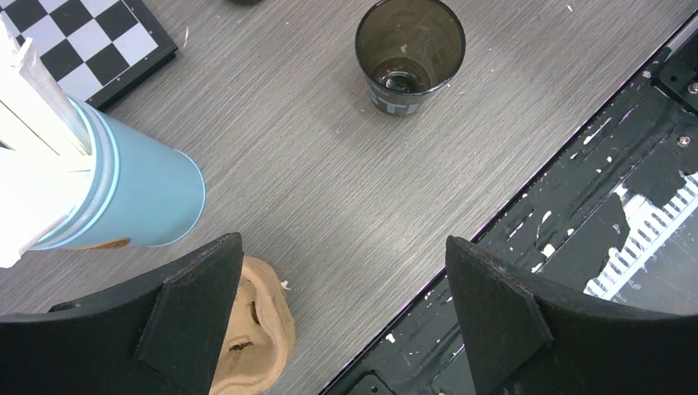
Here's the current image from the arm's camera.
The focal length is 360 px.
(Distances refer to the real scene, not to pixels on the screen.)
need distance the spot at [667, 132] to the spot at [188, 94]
Approx. 502 millimetres

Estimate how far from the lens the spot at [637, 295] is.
Approx. 340 millimetres

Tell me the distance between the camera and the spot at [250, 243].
Approx. 363 millimetres

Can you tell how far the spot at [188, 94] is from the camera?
Approx. 385 millimetres

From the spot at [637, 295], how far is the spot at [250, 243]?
Approx. 383 millimetres

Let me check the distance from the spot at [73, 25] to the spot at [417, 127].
Approx. 383 millimetres

